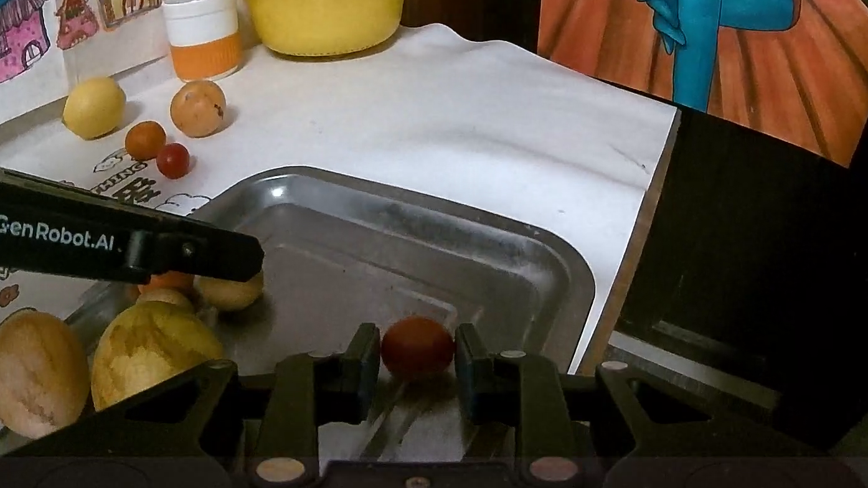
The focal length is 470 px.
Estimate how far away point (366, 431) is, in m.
0.151
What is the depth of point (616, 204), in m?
0.257
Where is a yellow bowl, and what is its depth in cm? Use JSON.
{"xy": [329, 9], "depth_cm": 42.2}
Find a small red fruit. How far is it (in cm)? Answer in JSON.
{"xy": [417, 348], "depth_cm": 13.8}
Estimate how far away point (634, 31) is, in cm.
63.3
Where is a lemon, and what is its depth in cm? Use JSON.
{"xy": [94, 106], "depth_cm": 32.6}
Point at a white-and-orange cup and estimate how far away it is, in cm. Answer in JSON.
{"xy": [205, 35], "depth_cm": 41.4}
